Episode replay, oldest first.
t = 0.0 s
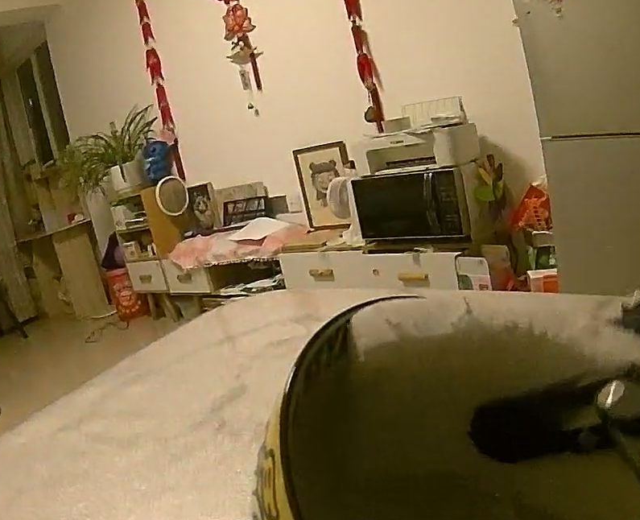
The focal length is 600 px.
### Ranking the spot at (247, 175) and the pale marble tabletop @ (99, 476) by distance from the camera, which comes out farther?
The spot at (247, 175).

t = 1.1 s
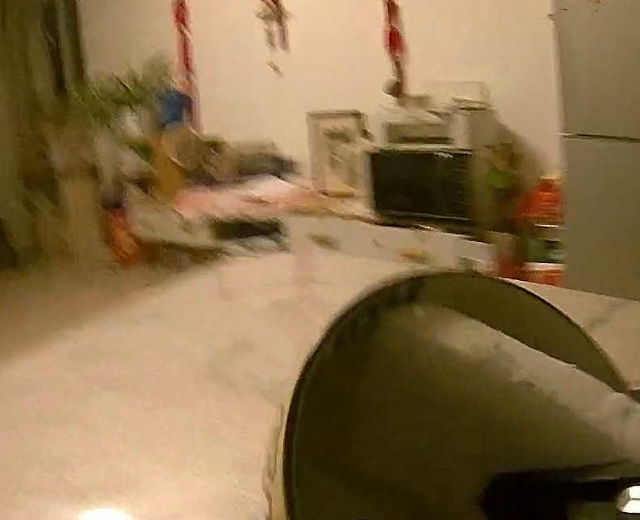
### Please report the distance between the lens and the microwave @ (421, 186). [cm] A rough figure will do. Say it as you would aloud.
Two hundred ten centimetres.

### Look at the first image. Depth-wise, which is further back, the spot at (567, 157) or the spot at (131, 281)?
The spot at (131, 281).

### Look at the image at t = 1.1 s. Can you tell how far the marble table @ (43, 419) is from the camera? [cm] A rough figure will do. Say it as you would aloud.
Thirty centimetres.

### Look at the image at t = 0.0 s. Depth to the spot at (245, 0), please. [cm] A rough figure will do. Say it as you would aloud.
Two hundred sixty-nine centimetres.

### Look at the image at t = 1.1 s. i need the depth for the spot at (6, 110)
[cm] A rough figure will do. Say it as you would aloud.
Four hundred five centimetres.

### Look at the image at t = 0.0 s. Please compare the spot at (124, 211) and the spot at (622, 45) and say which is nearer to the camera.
The spot at (622, 45).

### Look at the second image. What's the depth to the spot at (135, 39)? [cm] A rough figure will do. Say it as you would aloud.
Three hundred thirty-nine centimetres.

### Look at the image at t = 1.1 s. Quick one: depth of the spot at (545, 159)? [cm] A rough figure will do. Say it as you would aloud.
Two hundred ten centimetres.

